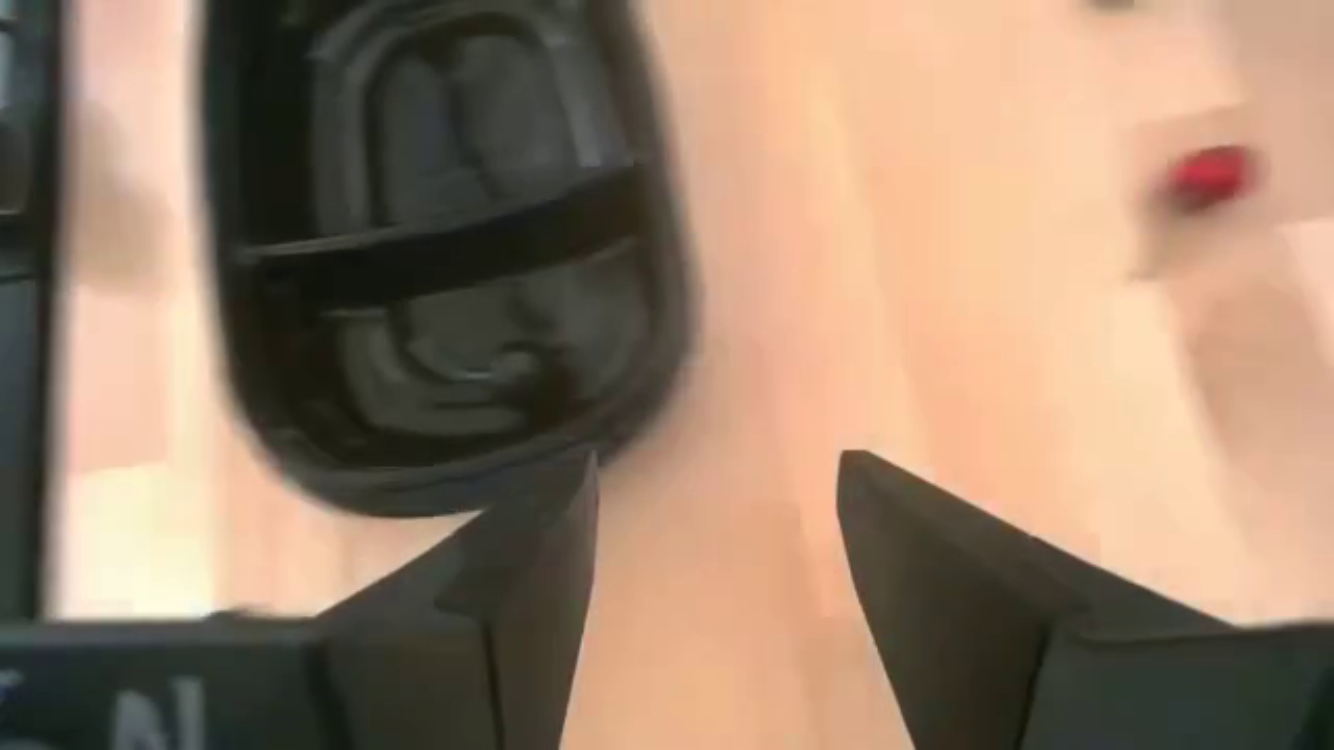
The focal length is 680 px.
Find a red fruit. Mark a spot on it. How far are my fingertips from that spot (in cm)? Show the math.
Where the fingertips would meet: pixel (733, 490), depth ≈ 10.9 cm
Red fruit: pixel (1212, 178), depth ≈ 22.8 cm
Ahead = object depth − fingertip depth = 22.8 − 10.9 = 11.9 cm
Right of the fingertips ≈ 17.5 cm
Down from the fingertips ≈ -8.6 cm
Straight-line distance = √(ahead² + right² + down²) = √(11.9² + 17.5² + (-8.6)²) = 22.8 cm
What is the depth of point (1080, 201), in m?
0.24
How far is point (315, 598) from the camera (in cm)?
24.4
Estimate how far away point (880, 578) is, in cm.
9.1
